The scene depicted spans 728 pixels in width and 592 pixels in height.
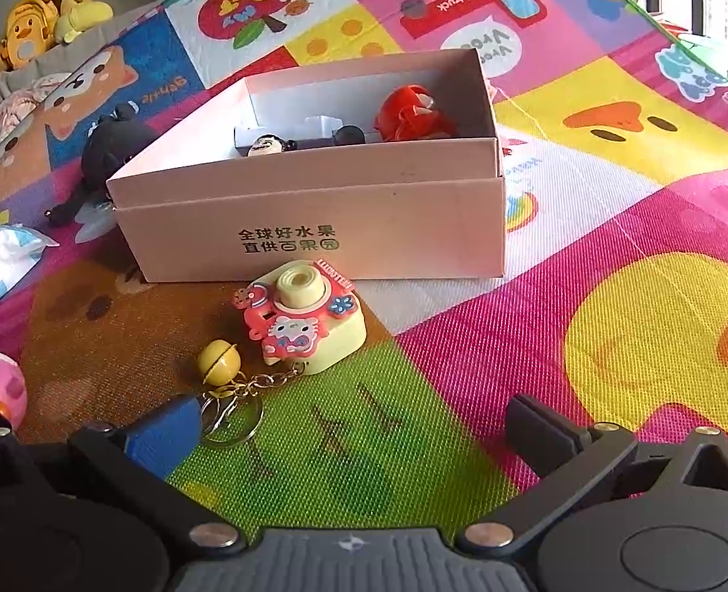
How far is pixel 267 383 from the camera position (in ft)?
0.60

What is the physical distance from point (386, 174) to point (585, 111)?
0.28 meters

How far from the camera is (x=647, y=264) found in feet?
0.64

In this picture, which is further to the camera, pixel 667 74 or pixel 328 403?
pixel 667 74

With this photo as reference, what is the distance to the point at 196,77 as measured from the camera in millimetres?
450

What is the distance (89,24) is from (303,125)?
4.094 ft

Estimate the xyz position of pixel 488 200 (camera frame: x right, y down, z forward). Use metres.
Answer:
(0.051, -0.039, 0.184)

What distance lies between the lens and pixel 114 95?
0.45 m

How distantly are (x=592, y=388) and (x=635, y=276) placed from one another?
7.0 cm

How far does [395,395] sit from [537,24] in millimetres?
443

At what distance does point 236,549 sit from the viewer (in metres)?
0.05

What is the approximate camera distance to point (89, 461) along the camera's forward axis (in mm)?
72

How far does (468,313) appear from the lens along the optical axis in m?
0.20

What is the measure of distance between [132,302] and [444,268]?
0.17m

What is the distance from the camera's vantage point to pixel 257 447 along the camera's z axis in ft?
0.53

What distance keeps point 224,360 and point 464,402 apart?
3.68 inches

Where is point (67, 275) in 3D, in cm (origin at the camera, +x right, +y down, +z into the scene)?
(-21.4, -1.4, 28.9)

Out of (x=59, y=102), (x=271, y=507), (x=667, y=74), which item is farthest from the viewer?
(x=59, y=102)

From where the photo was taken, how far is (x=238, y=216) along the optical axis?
0.21 metres

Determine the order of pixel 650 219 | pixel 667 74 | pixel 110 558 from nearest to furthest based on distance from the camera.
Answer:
pixel 110 558 → pixel 650 219 → pixel 667 74

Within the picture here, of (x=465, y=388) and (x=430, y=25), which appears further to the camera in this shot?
(x=430, y=25)

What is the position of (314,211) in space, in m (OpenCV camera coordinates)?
(-0.021, -0.037, 0.202)
